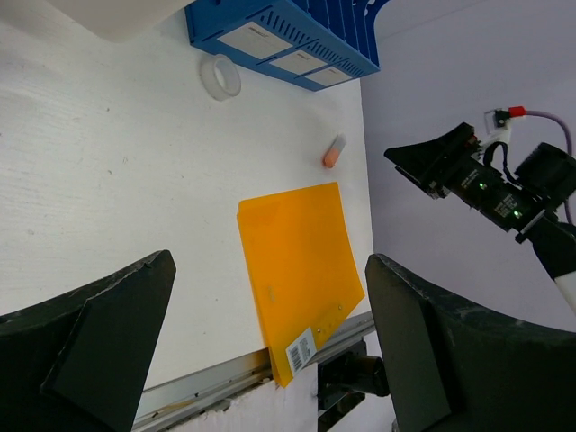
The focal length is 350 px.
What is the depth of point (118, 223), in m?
0.304
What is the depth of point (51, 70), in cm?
27.0
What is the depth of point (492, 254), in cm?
77.2
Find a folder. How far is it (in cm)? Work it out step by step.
Position in the image: (301, 271)
Endpoints: (284, 191), (321, 347)
Size in pixels = √((321 − 284)² + (347 − 191)²) = 160 px
Real size ≈ 24.8 cm
Distance = focal length × real size / size in pixels = 350 × 24.8 / 160 = 54.2 cm
